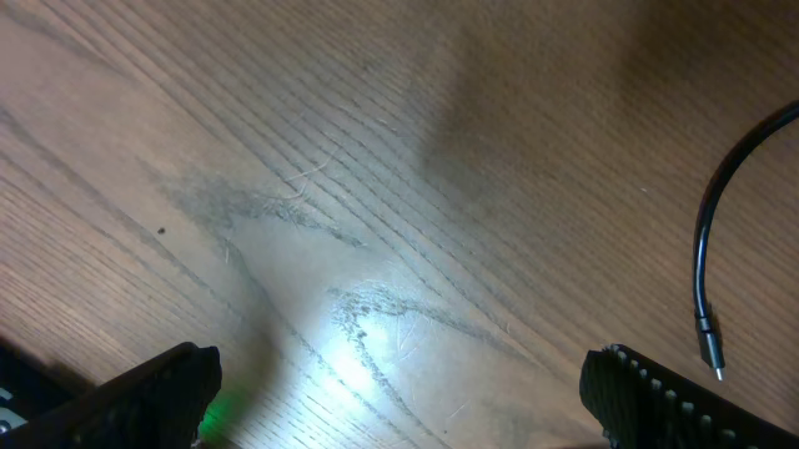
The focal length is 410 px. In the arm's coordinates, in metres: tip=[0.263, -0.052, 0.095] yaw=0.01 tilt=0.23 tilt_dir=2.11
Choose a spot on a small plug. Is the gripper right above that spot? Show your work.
Small plug: at (708, 334)
Going straight down, the gripper lands at: (426, 237)
Offset right in the picture: about 0.135 m
Offset up in the picture: about -0.041 m
Picture right, in the arm's axes = (cos(yaw), sin(yaw)) = (cos(0.01), sin(0.01)) = (1.000, 0.010)
Picture up, in the arm's axes = (-sin(yaw), cos(yaw)) = (-0.010, 1.000)
Move = offset right * picture right + offset up * picture up = 0.135 * (1.000, 0.010) + (-0.041) * (-0.010, 1.000) = (0.135, -0.040) m
Target = tip + move = (0.263, -0.052) + (0.135, -0.040) = (0.398, -0.092) m
Distance to move = sqrt(0.135^2 + (-0.040)^2) = 0.141 m
Lined up (within 0.02 m)? 0.141 >= 0.02, so no
